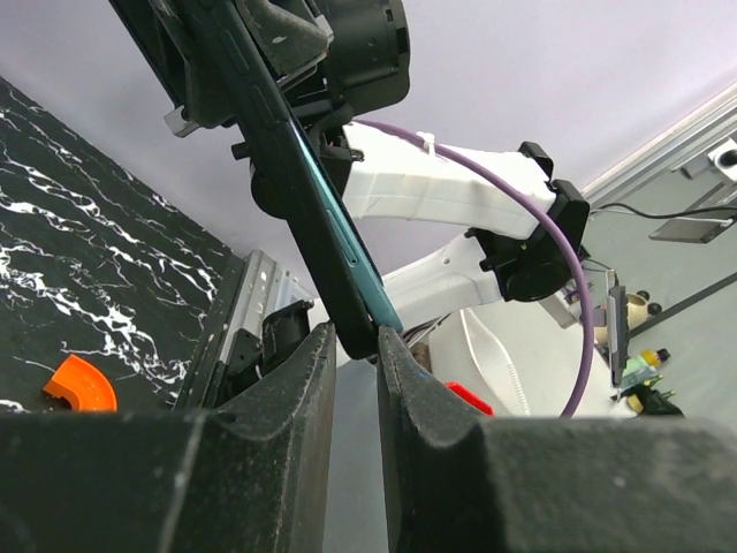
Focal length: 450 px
The point at (677, 402) sits 2318 millimetres from the camera.
The range from the camera to the point at (643, 265) is 2855 millimetres.
The distance separating the point at (677, 402) and the point at (323, 106) is roughly 2734 millimetres.
